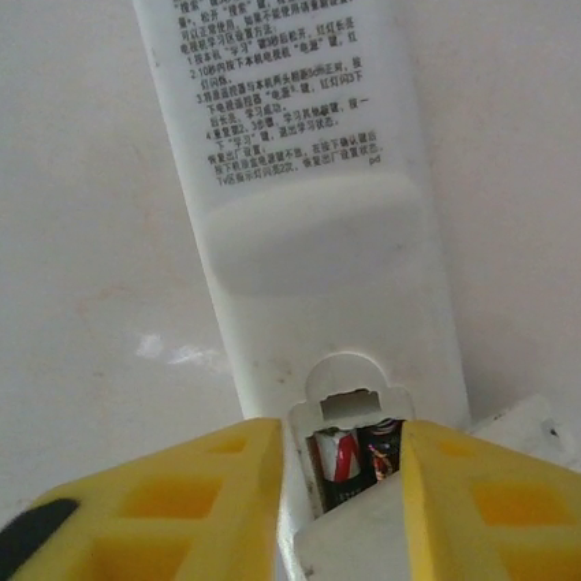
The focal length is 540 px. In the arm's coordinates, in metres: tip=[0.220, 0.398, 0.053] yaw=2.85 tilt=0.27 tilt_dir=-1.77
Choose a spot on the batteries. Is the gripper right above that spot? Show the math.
Batteries: pixel (360, 455)
Where the gripper would land: (345, 405)
Offset right in the picture ≈ 0.002 m
Offset up in the picture ≈ -0.012 m
Picture right, in the arm's axes = (cos(yaw), sin(yaw)) = (cos(2.85), sin(2.85)) = (-0.958, 0.287)
Picture up, in the arm's axes = (-sin(yaw), cos(yaw)) = (-0.287, -0.958)
Move = offset right × picture right + offset up × picture up = 0.002 × (-0.958, 0.287) + (-0.012) × (-0.287, -0.958) = (0.002, 0.012) m
Goal = tip + move = (0.220, 0.398) + (0.002, 0.012) = (0.222, 0.410) m
Distance to move = √(0.002² + 0.012²) = 0.012 m
Lined up (within 0.02 m)? 0.012 < 0.02, so yes
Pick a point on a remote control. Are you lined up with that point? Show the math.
Remote control: pixel (300, 157)
Where the gripper would land: (345, 405)
Offset right in the picture ≈ -0.009 m
Offset up in the picture ≈ 0.048 m
Picture right, in the arm's axes = (cos(yaw), sin(yaw)) = (cos(2.85), sin(2.85)) = (-0.958, 0.287)
Picture up, in the arm's axes = (-sin(yaw), cos(yaw)) = (-0.287, -0.958)
Move = offset right × picture right + offset up × picture up = -0.009 × (-0.958, 0.287) + 0.048 × (-0.287, -0.958) = (-0.005, -0.049) m
Goal = tip + move = (0.220, 0.398) + (-0.005, -0.049) = (0.215, 0.349) m
Distance to move = √((-0.005)² + (-0.049)²) = 0.049 m
Lined up (within 0.02 m)? 0.049 ≥ 0.02, so no
